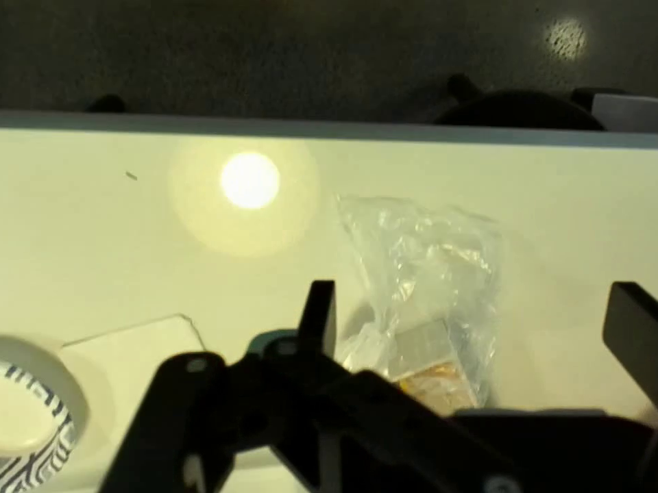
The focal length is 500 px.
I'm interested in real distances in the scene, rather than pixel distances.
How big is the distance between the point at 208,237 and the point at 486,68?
1.01 metres

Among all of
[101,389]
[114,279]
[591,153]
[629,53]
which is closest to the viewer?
[591,153]

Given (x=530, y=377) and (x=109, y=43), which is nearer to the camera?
(x=530, y=377)

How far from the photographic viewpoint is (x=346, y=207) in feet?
1.42

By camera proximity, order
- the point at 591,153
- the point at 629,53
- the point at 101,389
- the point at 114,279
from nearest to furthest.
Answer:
1. the point at 591,153
2. the point at 114,279
3. the point at 101,389
4. the point at 629,53

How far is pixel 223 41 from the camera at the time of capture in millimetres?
1209

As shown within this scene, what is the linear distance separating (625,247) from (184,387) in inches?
18.45

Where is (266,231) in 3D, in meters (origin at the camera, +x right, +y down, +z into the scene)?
(-0.054, -0.013, 0.443)

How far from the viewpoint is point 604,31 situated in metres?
1.18

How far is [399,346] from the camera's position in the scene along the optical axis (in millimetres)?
418

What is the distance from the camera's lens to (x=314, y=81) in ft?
4.05

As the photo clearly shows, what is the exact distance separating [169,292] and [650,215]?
0.45 metres

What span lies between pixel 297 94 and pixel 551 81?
0.64 meters

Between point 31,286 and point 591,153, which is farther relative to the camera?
point 31,286

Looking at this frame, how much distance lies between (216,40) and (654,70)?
3.547ft

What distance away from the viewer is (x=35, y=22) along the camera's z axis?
120.9 centimetres

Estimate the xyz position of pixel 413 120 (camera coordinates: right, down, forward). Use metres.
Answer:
(0.215, -0.321, 1.261)

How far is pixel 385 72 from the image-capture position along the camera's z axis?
122.5 cm

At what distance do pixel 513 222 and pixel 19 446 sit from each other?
0.51 m

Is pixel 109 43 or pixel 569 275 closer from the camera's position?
pixel 569 275

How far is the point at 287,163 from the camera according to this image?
0.42m

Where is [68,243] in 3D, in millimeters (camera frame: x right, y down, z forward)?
(-218, -3, 445)

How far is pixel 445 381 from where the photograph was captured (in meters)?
0.43
